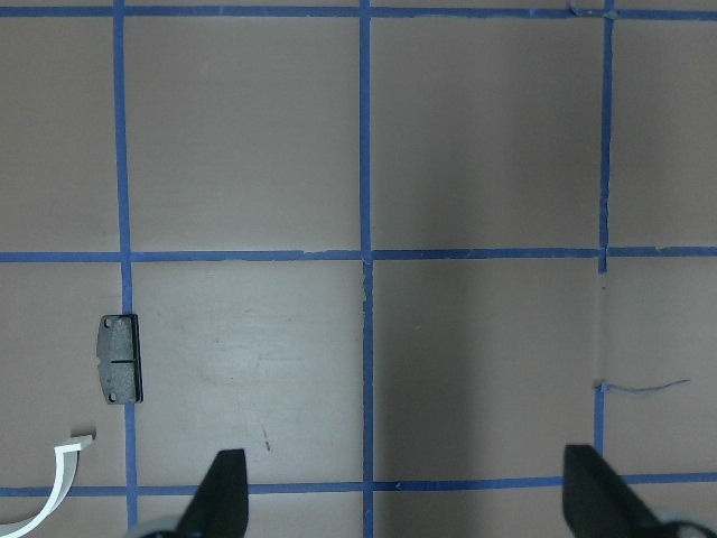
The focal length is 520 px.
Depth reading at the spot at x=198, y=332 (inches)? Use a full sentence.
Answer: Relative to the camera, the spot at x=198, y=332 sits at a depth of 20.6 inches.
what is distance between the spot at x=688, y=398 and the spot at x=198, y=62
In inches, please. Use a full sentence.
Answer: The real-world distance between the spot at x=688, y=398 and the spot at x=198, y=62 is approximately 23.9 inches.
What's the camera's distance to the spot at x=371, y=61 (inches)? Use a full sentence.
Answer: Seen from the camera, the spot at x=371, y=61 lies at a depth of 20.3 inches.
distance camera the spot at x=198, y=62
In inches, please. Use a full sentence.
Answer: The camera sees the spot at x=198, y=62 at a depth of 20.1 inches.
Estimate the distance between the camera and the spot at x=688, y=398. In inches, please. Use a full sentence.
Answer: The spot at x=688, y=398 sits 21.4 inches from the camera.
